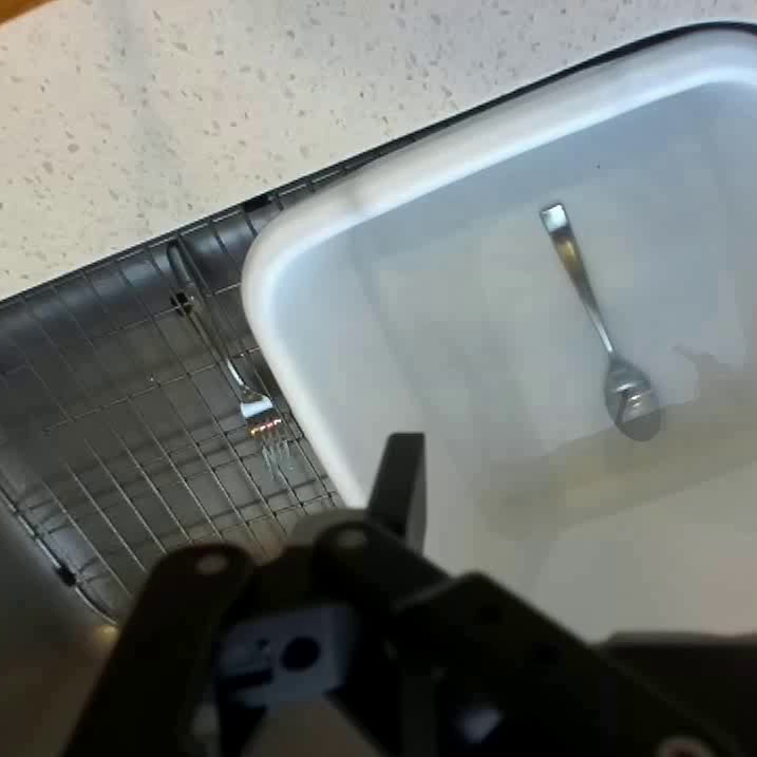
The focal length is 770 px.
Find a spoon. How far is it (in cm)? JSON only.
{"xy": [629, 392], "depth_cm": 60.9}
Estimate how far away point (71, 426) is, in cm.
65.1
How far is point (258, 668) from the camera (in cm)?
11.1
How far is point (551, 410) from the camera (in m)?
0.626
